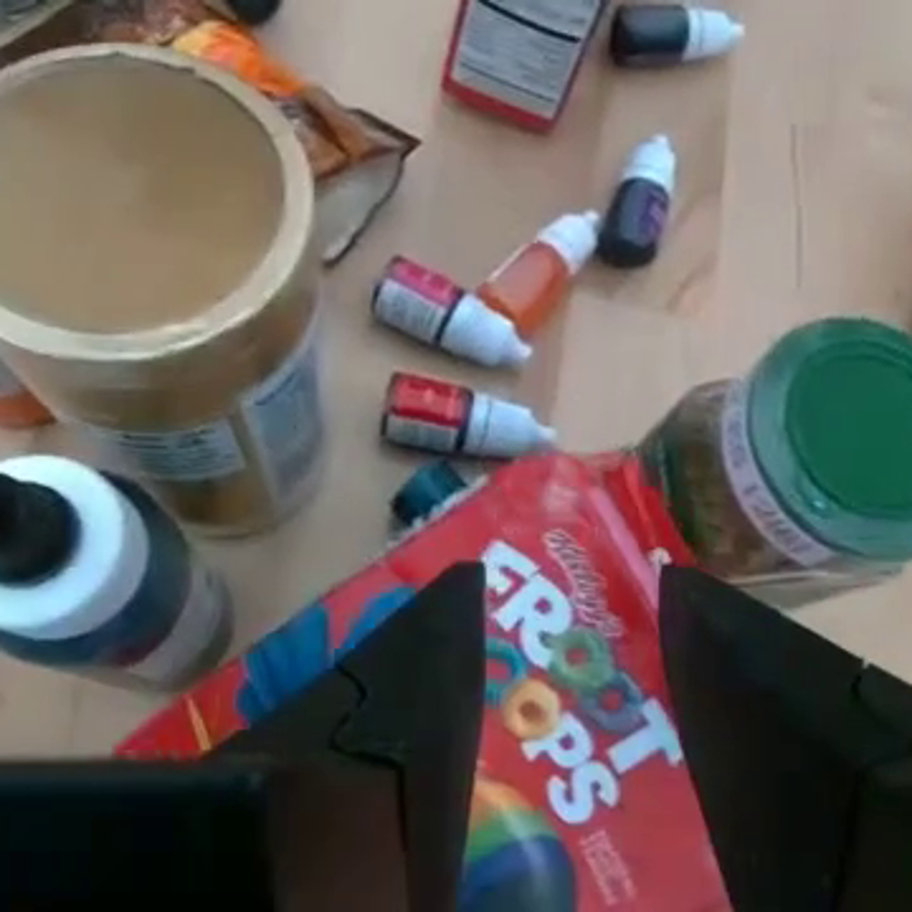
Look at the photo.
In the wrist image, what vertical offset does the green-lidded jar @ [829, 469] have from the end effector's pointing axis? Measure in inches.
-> 0.3 inches up.
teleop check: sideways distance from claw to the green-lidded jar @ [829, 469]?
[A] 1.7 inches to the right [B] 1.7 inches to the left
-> [A] 1.7 inches to the right
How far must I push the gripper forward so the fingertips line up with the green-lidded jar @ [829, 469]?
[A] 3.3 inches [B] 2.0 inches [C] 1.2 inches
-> [C] 1.2 inches
